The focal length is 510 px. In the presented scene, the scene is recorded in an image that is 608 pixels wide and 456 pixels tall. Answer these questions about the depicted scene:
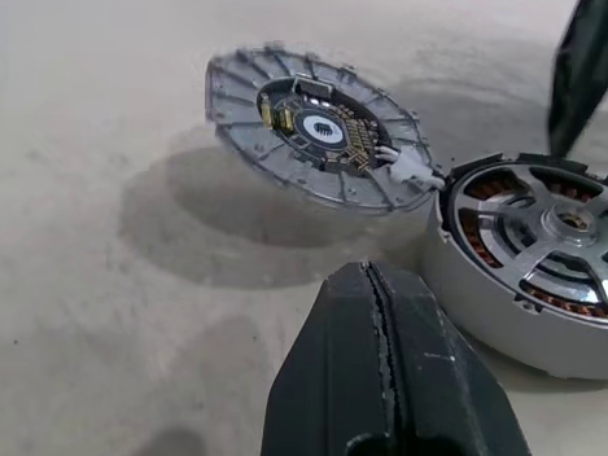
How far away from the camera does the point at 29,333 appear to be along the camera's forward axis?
0.484 feet

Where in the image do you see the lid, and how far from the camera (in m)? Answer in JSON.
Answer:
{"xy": [311, 136], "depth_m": 0.176}

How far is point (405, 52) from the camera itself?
13.59 inches

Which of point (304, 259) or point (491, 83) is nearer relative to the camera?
point (304, 259)

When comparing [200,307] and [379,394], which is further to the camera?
[200,307]

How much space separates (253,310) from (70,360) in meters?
0.055

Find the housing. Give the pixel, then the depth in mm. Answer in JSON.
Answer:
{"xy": [572, 262], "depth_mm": 161}

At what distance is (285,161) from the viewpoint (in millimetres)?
161

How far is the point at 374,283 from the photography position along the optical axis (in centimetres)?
8.0

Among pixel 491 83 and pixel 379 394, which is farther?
pixel 491 83

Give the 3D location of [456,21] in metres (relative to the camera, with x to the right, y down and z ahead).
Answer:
(0.124, -0.168, 0.411)

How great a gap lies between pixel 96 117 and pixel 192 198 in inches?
2.99

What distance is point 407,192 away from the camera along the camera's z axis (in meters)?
0.174

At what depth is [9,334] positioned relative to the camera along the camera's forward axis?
146 millimetres

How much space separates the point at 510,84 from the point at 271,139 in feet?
0.743

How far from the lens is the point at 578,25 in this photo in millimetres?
205

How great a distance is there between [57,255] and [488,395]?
5.98 inches

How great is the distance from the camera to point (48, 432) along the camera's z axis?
4.99 inches

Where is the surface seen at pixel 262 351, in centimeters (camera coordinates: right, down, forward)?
(-1.2, 3.7, 15.2)
